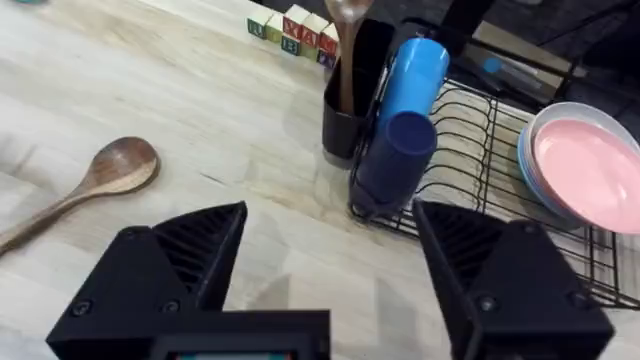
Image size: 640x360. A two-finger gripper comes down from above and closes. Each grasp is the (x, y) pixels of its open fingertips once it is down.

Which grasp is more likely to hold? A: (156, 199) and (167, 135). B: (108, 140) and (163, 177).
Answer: B

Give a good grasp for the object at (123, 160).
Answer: [[91, 156], [159, 179]]

